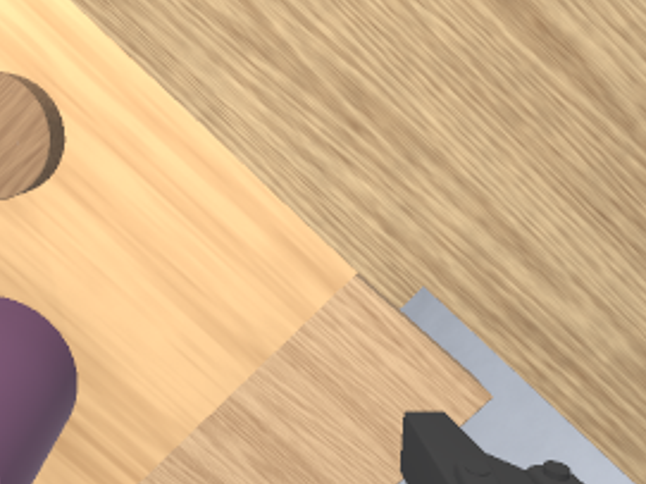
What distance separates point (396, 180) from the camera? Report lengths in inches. 45.9 inches.
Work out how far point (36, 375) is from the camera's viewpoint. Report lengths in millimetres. 233 millimetres.
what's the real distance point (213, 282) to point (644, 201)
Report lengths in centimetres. 116.1 centimetres.
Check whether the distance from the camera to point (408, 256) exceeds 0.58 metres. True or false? True.
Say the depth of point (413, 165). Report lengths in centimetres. 116.4 centimetres.
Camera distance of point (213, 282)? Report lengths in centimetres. 27.6 centimetres.
